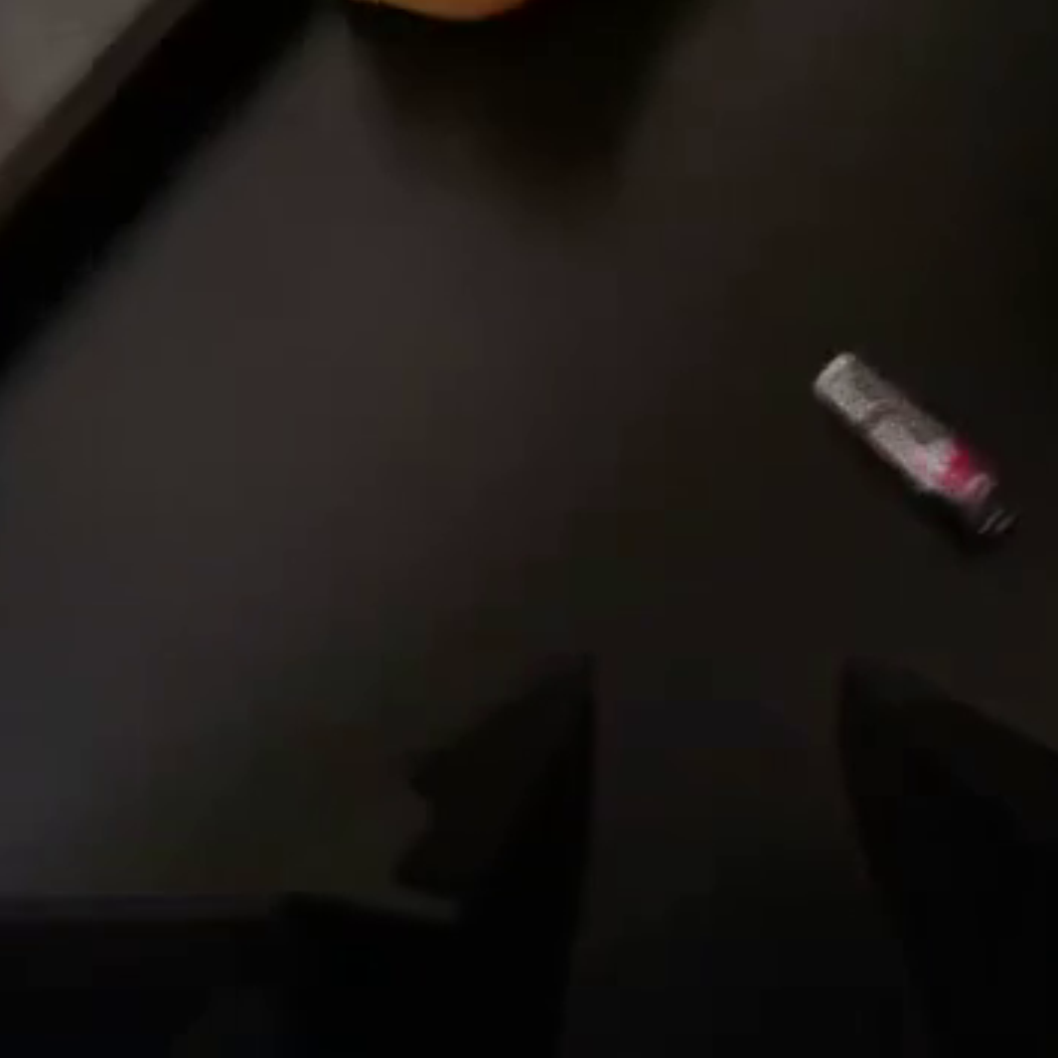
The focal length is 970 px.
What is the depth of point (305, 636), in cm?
20.9
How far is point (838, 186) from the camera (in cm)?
21.1
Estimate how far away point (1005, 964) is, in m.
0.069
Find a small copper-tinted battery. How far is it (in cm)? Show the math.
Location: (904, 433)
Endpoints: (829, 362), (1005, 532)
Apparent size = sqrt((1005 - 829)^2 + (532 - 362)^2) = 245 px
Physical size ≈ 4.7 cm
Distance = focal length * physical size / apparent size = 970 * 4.7 / 245 = 18.6 cm
